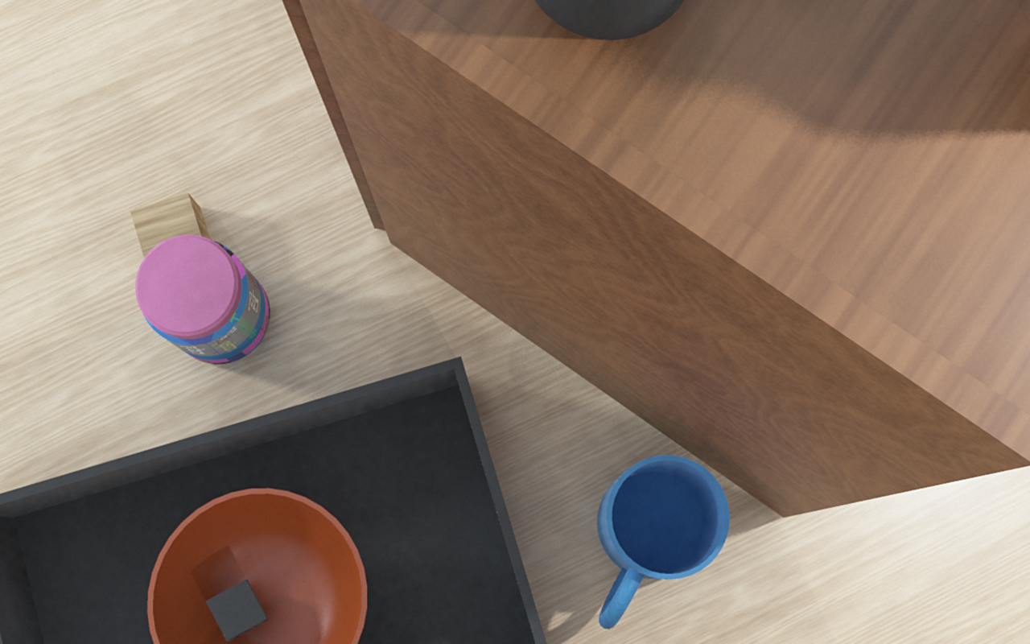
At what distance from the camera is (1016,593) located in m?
0.906

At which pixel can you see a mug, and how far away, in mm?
[659, 526], 909 mm

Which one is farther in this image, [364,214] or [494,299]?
[364,214]

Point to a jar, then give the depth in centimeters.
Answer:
(202, 299), 83.2 centimeters

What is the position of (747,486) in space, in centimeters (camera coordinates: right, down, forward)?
(14.2, 10.0, 89.4)

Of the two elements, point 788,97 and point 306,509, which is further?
point 306,509

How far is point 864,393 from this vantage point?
1.731ft

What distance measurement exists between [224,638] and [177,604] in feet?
0.118

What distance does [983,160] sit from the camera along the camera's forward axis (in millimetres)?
490

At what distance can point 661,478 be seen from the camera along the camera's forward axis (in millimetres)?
914

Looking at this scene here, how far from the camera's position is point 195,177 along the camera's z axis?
0.951 metres

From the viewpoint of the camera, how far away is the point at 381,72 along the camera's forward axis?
56.1 centimetres

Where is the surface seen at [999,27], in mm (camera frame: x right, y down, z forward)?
(164, -100, 498)

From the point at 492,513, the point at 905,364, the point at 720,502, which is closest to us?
the point at 905,364

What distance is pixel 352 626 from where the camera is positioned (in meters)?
0.842

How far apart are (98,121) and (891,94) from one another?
0.614 meters

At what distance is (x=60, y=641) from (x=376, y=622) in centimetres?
19.3

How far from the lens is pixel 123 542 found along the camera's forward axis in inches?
35.77

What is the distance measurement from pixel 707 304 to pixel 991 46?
0.454 ft
